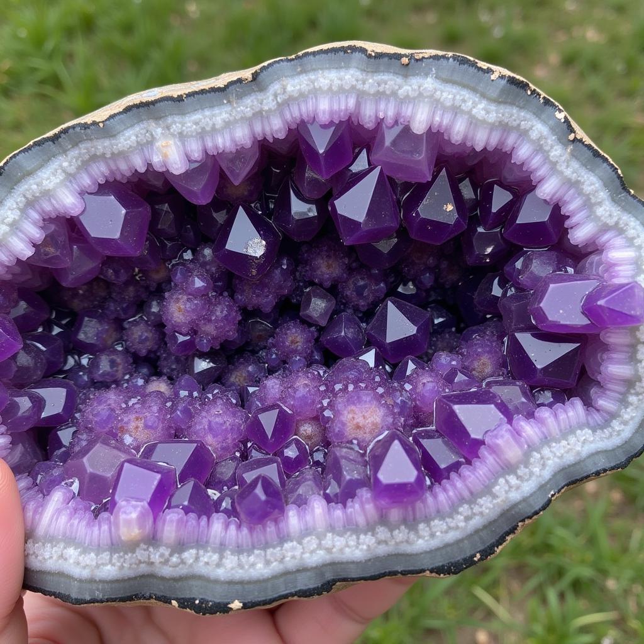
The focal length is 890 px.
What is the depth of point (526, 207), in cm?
20.0
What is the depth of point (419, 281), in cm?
22.5
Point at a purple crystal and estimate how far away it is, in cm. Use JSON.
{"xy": [365, 209], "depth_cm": 19.8}
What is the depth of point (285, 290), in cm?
22.1
